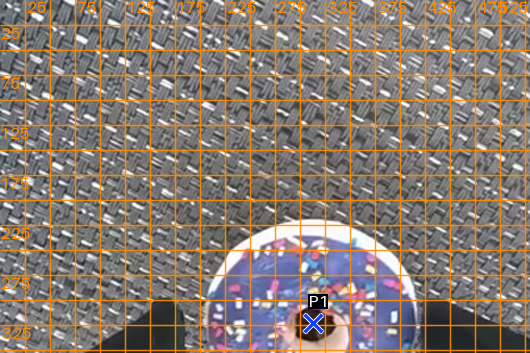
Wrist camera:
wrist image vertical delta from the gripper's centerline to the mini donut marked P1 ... 4mm down
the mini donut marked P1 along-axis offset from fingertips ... 6mm
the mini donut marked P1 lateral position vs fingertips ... 2mm right
